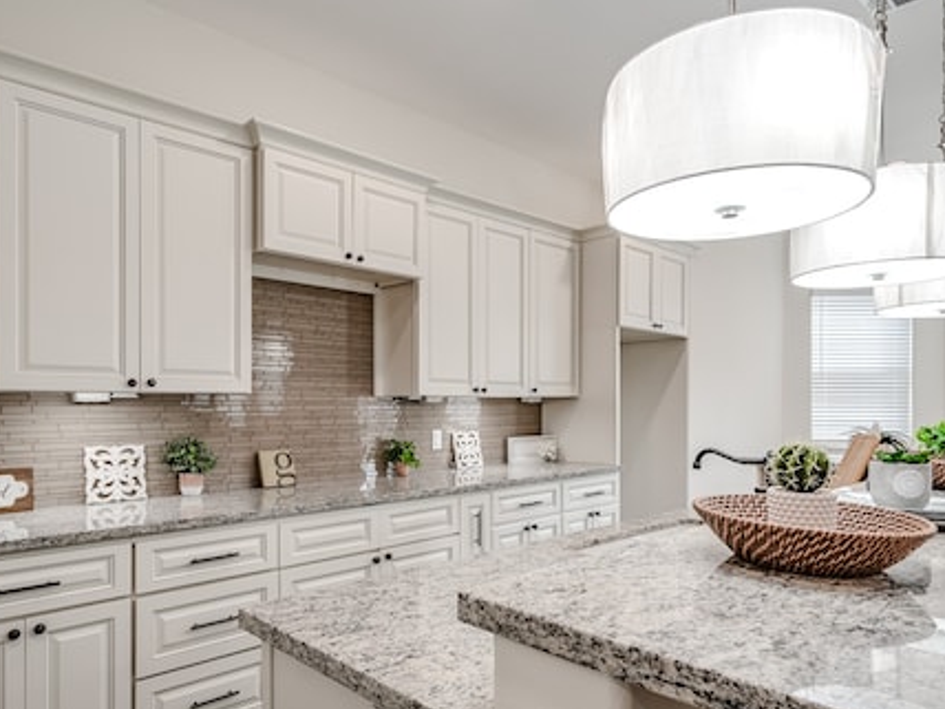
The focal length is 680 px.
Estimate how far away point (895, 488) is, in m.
1.409
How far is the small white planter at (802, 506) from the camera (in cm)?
89.6
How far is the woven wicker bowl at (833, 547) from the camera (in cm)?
83.6
